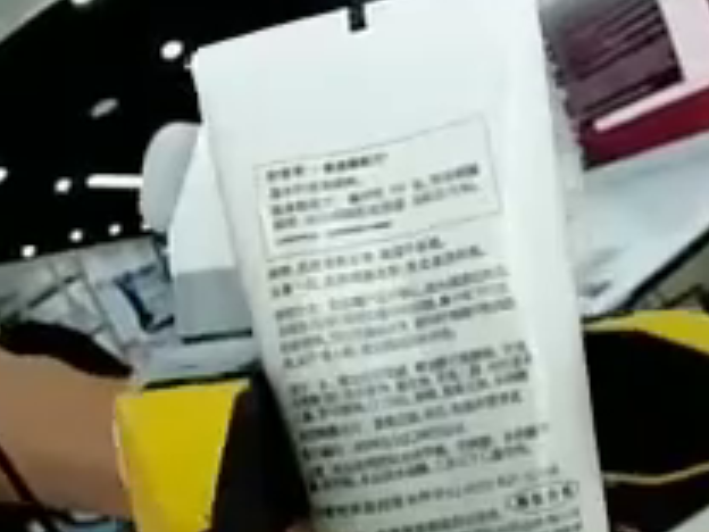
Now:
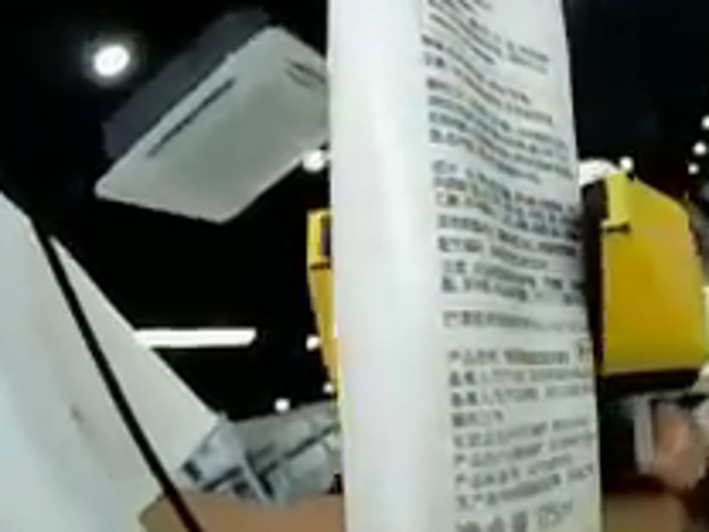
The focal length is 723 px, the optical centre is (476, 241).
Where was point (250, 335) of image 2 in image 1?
[0, 175]
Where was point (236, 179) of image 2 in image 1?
[3, 6]
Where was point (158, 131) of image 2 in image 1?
out of view
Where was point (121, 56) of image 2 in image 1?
out of view
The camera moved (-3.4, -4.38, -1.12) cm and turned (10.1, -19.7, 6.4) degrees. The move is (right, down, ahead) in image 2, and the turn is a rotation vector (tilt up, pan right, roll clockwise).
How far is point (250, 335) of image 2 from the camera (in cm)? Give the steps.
Same point in image 1: (0, 175)
Lens distortion: too large to triangulate
Depth by eye ≈ 528.6 cm
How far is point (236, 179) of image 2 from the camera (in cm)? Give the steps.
Same point in image 1: (3, 6)
Lens distortion: too large to triangulate
Depth by eye ≈ 310.3 cm
